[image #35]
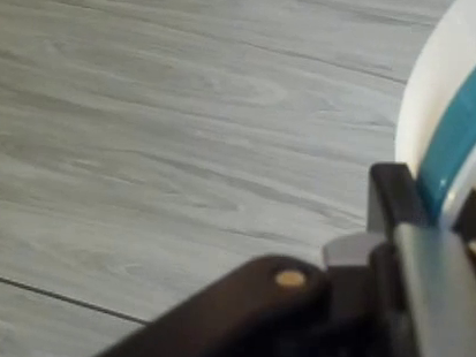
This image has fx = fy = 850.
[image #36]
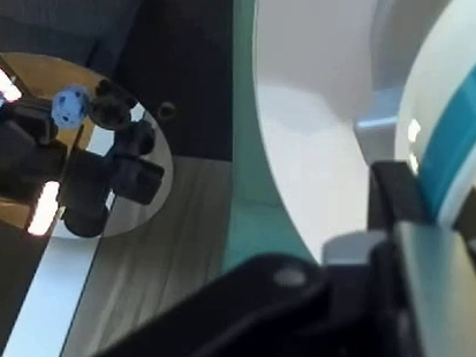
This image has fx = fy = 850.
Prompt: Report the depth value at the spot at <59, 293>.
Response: Somewhere near 5.9 ft.

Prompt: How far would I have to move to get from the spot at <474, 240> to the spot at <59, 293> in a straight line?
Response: About 5.6 ft, straight-line.

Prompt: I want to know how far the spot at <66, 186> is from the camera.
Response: I'd say 5.2 ft.

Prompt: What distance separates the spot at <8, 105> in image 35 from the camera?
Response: 4.8 ft.

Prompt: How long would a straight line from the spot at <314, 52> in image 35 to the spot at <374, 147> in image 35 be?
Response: Approximately 0.6 ft.

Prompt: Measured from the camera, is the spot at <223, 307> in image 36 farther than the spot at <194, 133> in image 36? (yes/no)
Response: no

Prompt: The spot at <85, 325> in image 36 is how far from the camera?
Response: It's about 5.7 ft away.

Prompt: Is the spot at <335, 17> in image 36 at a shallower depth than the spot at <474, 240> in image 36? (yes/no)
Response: no

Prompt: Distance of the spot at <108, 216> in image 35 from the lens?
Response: I'd estimate 4.7 ft.

